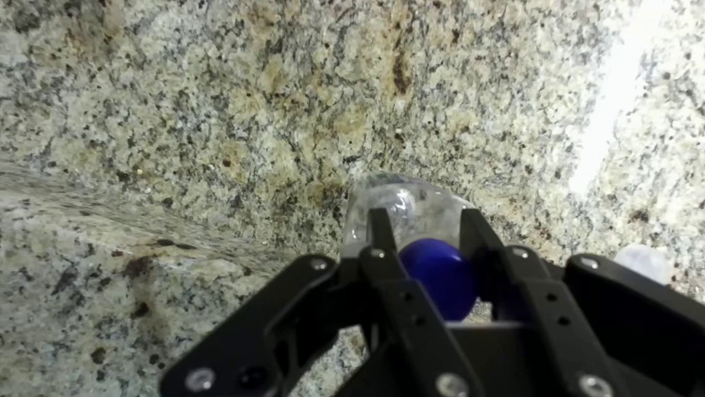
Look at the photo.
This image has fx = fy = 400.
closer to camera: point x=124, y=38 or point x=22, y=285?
point x=22, y=285
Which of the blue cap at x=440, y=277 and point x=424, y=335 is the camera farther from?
the blue cap at x=440, y=277
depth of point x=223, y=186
32.9 centimetres
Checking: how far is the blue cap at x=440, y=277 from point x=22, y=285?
22.4 centimetres
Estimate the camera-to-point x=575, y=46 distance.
33.0 centimetres
